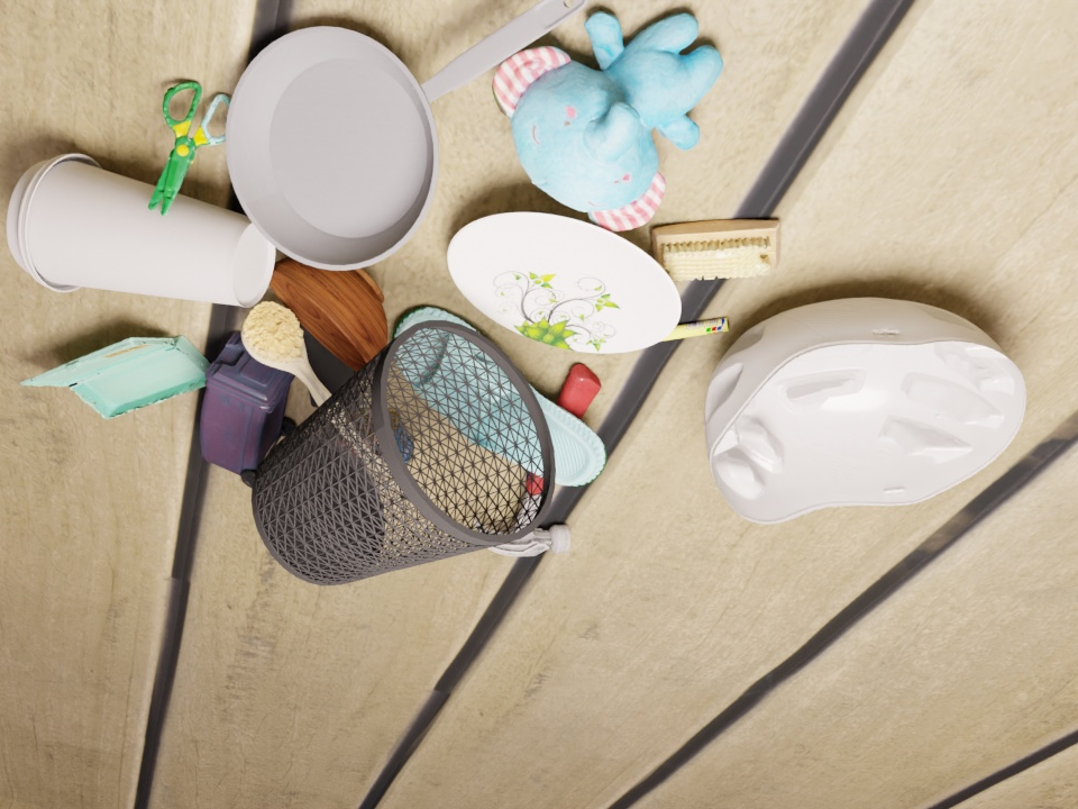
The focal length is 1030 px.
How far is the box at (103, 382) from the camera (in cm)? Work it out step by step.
Edges: (31, 386), (183, 336)
Physical size across the line of sight: about 18.5 cm
Size in the image = sqrt((183 - 31)^2 + (386 - 336)^2) = 160 px
Depth = focal length * physical size / size in the image = 1030 * 18.5 / 160 = 119.1 cm
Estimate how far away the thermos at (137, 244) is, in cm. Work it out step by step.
Edges: (8, 201), (262, 298)
Physical size across the line of sight: about 25.5 cm
Size in the image = sqrt((262 - 8)^2 + (298 - 201)^2) = 272 px
Depth = focal length * physical size / size in the image = 1030 * 25.5 / 272 = 96.6 cm
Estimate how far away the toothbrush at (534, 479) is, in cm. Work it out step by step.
Edges: (535, 390), (534, 496)
Physical size across the line of sight: about 12.5 cm
Size in the image = sqrt((535 - 534)^2 + (496 - 390)^2) = 106 px
Depth = focal length * physical size / size in the image = 1030 * 12.5 / 106 = 121.5 cm
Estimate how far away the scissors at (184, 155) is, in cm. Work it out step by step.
Edges: (185, 79), (165, 214)
Physical size across the line of sight: about 12.2 cm
Size in the image = sqrt((185 - 165)^2 + (214 - 79)^2) = 136 px
Depth = focal length * physical size / size in the image = 1030 * 12.2 / 136 = 92.4 cm
